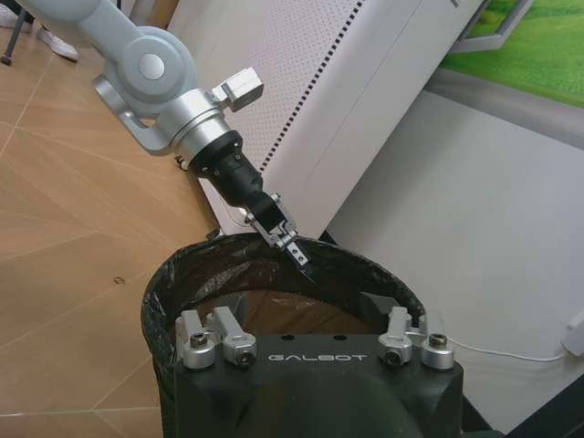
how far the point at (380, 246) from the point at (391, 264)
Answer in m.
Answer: 0.08 metres
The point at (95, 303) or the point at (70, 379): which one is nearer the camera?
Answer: the point at (70, 379)
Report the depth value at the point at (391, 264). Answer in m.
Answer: 1.16 metres
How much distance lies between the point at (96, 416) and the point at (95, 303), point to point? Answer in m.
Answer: 0.20 metres
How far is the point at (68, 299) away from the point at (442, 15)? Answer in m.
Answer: 0.97 metres
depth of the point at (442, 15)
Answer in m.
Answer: 0.83 metres
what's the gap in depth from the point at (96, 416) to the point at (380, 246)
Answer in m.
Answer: 0.76 metres
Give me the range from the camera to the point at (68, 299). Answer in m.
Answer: 0.58 metres
